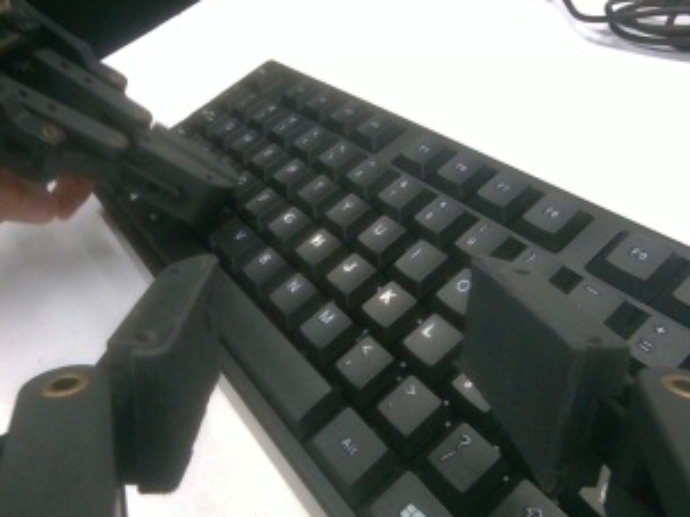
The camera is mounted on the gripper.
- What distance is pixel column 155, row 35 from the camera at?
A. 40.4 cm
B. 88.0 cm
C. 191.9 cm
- A
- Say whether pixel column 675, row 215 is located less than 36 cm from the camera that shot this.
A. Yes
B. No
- A
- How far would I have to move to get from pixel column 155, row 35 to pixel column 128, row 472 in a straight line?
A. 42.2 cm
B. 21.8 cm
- A
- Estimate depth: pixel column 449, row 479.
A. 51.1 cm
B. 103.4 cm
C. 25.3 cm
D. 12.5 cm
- D
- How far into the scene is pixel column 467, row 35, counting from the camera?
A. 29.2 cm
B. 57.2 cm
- A
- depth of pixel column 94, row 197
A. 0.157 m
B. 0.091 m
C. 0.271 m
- C
